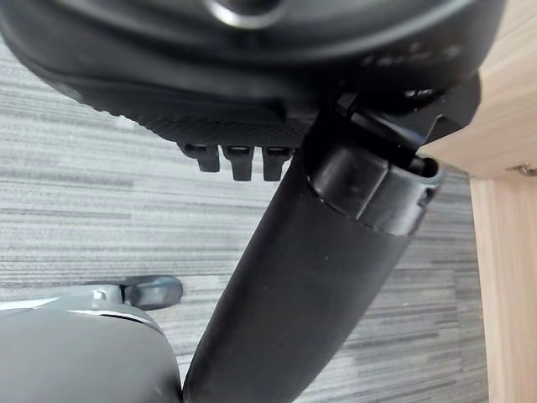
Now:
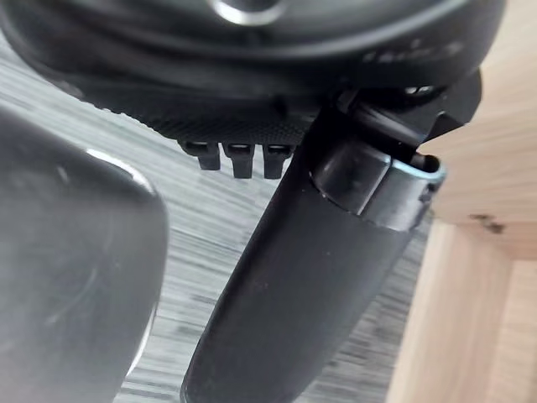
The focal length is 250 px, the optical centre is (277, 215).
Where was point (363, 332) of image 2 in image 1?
[447, 300]
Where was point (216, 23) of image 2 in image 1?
on the gripper
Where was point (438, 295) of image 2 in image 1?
[498, 246]
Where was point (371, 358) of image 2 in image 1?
[460, 319]
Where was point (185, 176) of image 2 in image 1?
hidden
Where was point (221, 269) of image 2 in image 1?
hidden
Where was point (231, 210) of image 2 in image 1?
hidden
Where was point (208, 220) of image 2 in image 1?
hidden
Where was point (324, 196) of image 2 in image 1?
moved
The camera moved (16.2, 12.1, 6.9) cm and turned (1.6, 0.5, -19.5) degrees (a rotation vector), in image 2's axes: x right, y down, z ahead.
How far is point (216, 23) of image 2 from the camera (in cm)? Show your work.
In image 1: it moves with the camera, so can't triangulate
Estimated depth ≈ 3.7 cm
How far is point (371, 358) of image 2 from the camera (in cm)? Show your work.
In image 1: (460, 319)
Lens distortion: small
With the camera's turn undone = (460, 319) rotated by (-1.6, -0.5, 19.5) degrees = (413, 382)
Parallax in x = 413 - 371 = 42 px
Pixels from centre = 413 - 277 = 136 px
Depth = (focal length · move right - pixels from centre · move ahead) / parallax = (250 · 16.2 - 136 · 6.9) / 42 = (4050 - 938.4) / 42 = 3111.6 / 42 = 74.1 cm
